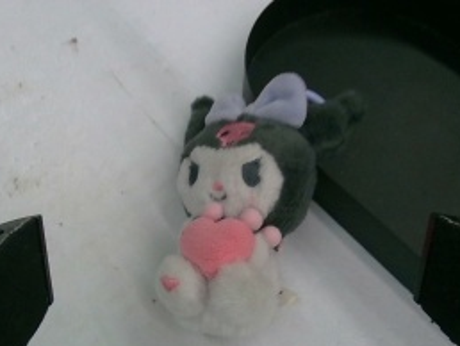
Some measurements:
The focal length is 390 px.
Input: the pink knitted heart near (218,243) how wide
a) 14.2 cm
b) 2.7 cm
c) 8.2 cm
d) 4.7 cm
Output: b) 2.7 cm
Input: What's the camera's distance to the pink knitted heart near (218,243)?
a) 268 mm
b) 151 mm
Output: b) 151 mm
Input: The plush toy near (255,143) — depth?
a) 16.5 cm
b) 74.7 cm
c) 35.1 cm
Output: a) 16.5 cm
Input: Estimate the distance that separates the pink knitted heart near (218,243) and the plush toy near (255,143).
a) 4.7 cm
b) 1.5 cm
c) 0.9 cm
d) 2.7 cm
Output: a) 4.7 cm
